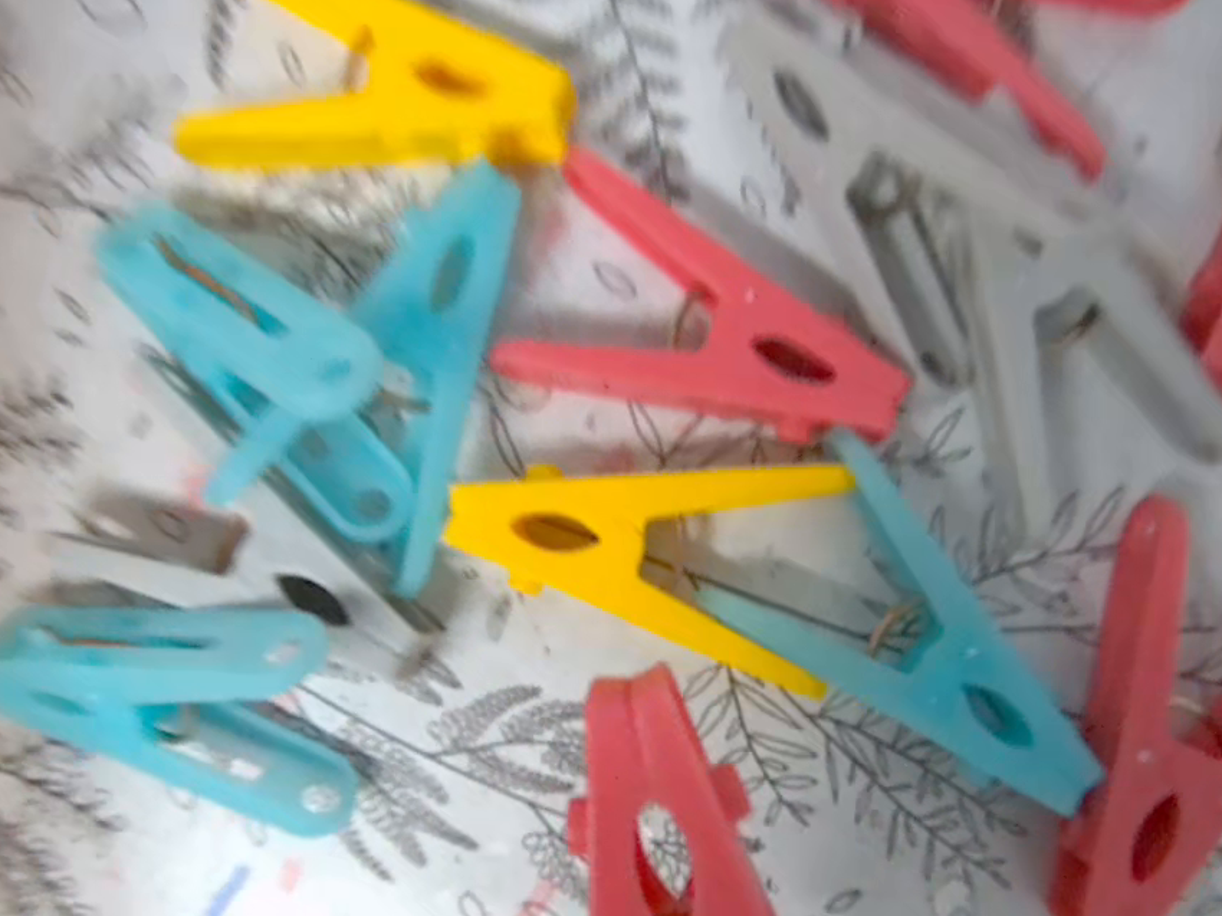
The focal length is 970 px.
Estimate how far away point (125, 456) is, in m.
0.146
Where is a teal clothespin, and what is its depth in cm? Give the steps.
Location: (141, 685)
Endpoints: (148, 771), (213, 608)
Size in the image = √((213 − 148)² + (771 − 608)²) = 175 px
Physical size ≈ 2.4 cm
Depth = focal length × physical size ÷ size in the image = 970 × 2.4 ÷ 175 = 13.3 cm
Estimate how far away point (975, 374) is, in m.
0.136
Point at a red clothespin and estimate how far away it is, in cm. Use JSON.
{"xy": [1176, 793], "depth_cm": 12.5}
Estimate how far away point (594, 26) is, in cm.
14.2
